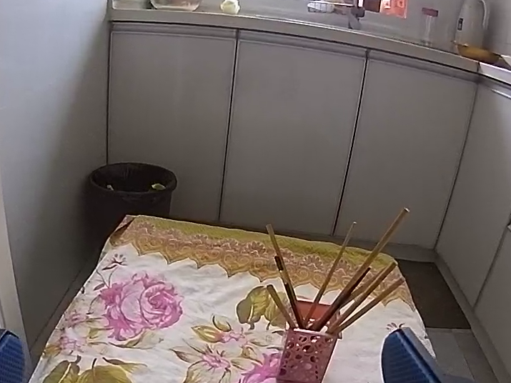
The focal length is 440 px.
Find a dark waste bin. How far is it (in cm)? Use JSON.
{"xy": [116, 198], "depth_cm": 117.8}
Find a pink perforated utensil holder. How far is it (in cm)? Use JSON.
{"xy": [306, 352], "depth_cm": 57.4}
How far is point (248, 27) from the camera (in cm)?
123.2
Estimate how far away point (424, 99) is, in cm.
126.1
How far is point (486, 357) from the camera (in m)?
1.056
